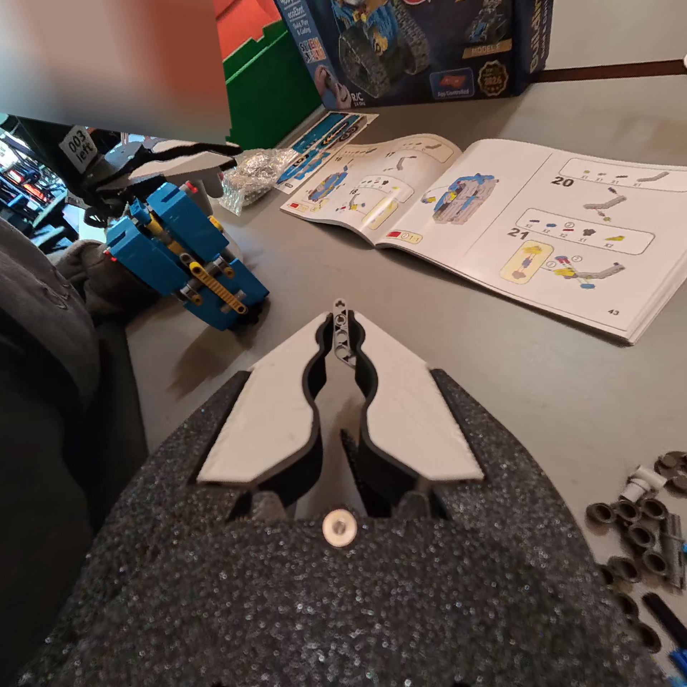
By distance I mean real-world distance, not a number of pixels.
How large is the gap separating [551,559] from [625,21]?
47.8 centimetres

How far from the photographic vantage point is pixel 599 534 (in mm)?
116

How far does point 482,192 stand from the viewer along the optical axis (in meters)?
0.223

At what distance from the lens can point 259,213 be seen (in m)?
0.393

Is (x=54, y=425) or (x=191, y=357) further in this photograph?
(x=191, y=357)

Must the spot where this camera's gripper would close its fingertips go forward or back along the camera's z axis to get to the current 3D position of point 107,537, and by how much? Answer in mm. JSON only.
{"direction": "back", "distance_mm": 98}

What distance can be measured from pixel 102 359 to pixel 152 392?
0.093m

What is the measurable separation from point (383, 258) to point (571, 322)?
0.143m

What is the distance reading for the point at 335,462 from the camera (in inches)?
6.94

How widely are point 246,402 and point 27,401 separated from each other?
193 millimetres

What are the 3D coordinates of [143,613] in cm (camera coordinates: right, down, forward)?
(-2.9, 3.9, 4.2)

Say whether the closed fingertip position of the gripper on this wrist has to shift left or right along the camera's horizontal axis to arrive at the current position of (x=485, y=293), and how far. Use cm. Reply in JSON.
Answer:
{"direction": "right", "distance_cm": 9.6}

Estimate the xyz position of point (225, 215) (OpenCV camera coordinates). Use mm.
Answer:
(-180, -195, 438)

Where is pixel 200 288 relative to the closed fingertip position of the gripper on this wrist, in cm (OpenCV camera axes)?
(-11.1, -2.8, 7.4)

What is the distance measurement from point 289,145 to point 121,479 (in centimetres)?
50.8

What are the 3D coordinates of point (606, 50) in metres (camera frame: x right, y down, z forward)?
(0.244, -0.272, 0.268)

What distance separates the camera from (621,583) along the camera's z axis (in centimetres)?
10.5

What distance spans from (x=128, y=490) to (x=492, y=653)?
71mm

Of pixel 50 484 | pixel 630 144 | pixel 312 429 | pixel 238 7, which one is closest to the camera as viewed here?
pixel 312 429

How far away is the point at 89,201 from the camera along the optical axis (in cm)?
31.1

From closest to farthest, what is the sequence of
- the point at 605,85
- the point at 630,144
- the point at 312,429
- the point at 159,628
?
1. the point at 159,628
2. the point at 312,429
3. the point at 630,144
4. the point at 605,85

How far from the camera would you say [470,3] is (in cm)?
25.2

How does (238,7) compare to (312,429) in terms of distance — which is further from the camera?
(238,7)

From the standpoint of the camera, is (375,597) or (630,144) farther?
(630,144)

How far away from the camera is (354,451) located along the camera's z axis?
0.174 m

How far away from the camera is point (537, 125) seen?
25.6 cm

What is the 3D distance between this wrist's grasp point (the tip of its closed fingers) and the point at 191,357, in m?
0.208
